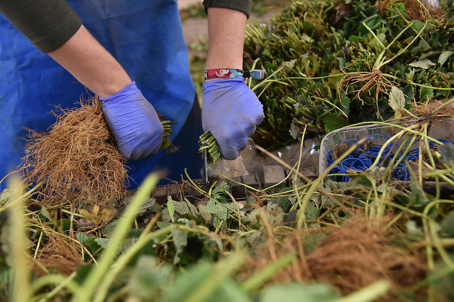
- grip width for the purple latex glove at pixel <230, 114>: 99 mm
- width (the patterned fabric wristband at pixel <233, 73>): 17 mm
